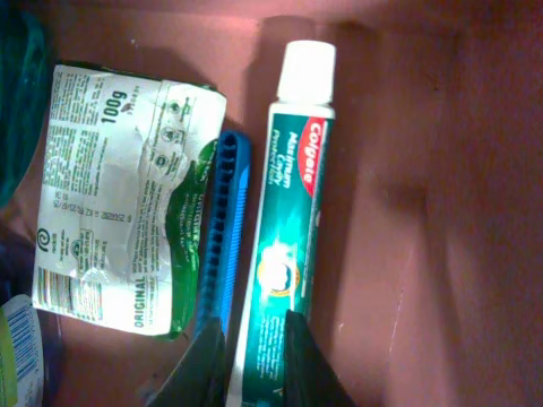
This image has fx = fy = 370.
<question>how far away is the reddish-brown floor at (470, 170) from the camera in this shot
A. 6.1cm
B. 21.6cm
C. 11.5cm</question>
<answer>C</answer>
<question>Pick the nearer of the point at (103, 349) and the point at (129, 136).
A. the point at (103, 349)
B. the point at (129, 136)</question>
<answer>B</answer>
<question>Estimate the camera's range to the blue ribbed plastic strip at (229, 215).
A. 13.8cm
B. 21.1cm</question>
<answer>A</answer>
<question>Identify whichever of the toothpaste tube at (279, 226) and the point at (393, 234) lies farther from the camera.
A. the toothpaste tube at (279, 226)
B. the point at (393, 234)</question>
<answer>B</answer>
